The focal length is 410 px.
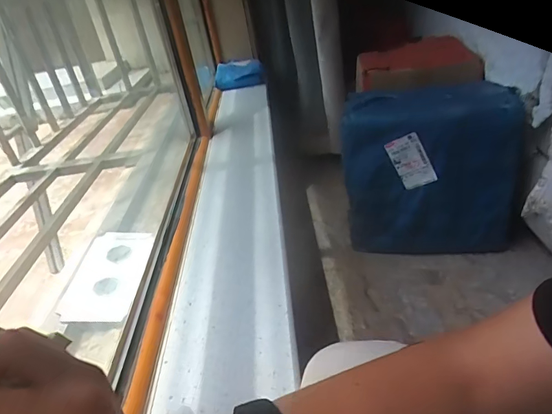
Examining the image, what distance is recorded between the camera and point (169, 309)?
51.8 cm

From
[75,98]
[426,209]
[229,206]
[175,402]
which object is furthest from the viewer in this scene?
[75,98]

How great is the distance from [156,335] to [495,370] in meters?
0.360

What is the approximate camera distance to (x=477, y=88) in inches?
36.35

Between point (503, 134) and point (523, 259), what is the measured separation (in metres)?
0.328

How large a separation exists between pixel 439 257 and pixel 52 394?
999 mm

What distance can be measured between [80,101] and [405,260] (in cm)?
117.8

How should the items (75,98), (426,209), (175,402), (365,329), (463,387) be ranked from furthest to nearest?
(75,98)
(426,209)
(365,329)
(175,402)
(463,387)

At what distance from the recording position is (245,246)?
62.5 cm

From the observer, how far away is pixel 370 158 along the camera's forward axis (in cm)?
101.1

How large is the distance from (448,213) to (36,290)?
1.638m

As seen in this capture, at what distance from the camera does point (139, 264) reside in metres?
0.613

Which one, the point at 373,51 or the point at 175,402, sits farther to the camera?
the point at 373,51

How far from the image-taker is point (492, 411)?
26.7cm

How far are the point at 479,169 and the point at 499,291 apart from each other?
0.279 metres

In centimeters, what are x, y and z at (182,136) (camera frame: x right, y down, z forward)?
(-23.1, -17.5, 101.0)

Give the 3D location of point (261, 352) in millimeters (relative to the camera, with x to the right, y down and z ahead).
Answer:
(-16, 161, 453)

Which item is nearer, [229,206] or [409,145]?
[229,206]

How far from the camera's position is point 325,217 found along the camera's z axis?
1278 mm

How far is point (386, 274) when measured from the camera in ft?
3.307

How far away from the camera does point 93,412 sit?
0.210m

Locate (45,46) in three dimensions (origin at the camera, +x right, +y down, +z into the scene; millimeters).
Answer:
(-691, -481, 1229)

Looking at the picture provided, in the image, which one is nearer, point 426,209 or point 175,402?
point 175,402
